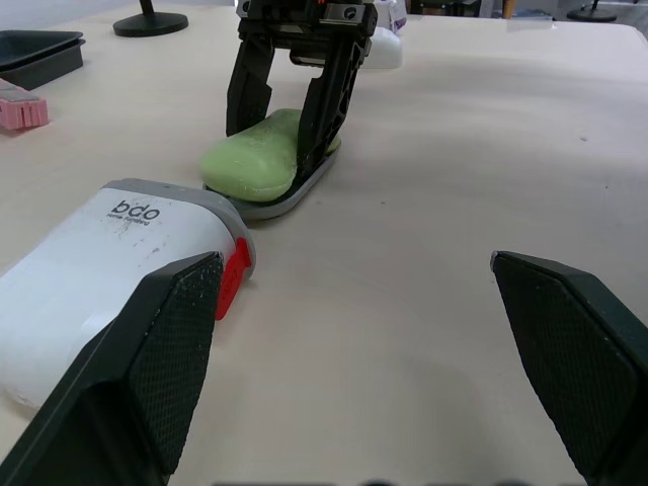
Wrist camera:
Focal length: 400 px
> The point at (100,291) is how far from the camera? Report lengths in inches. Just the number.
4.7
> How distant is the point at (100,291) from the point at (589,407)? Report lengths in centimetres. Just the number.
12.5
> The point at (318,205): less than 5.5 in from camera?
Nope
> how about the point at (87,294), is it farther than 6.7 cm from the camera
Yep
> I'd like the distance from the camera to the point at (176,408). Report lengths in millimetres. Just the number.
71
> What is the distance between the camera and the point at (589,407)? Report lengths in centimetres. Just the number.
6.7
